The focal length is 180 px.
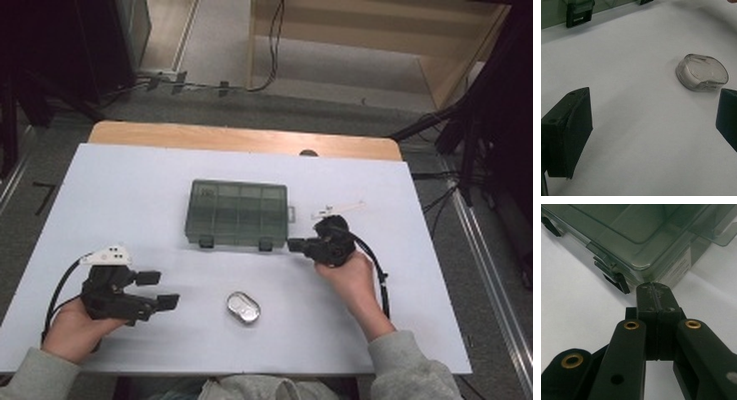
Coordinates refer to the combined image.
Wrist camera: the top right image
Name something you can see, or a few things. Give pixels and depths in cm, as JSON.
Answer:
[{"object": "oval case", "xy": [702, 72], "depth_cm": 20.2}]

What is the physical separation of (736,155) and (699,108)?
0.06m

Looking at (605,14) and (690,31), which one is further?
(690,31)

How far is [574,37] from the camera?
6.92 inches

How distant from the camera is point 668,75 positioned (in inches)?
8.02

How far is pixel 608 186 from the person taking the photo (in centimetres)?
12.5

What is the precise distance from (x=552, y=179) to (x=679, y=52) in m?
0.20

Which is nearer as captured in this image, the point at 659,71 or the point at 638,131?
the point at 638,131

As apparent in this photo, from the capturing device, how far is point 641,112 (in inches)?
6.50

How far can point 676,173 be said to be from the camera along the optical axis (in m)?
0.15

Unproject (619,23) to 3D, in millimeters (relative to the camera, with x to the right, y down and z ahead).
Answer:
(-23, -87, 213)

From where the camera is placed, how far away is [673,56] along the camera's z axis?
225mm

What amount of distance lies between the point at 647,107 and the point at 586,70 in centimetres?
6.5

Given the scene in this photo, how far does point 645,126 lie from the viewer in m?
0.16

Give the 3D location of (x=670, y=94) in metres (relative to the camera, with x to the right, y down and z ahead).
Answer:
(0.033, -0.004, 0.191)

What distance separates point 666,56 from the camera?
219 millimetres

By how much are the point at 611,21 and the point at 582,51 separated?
63mm

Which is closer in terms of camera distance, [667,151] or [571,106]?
[571,106]
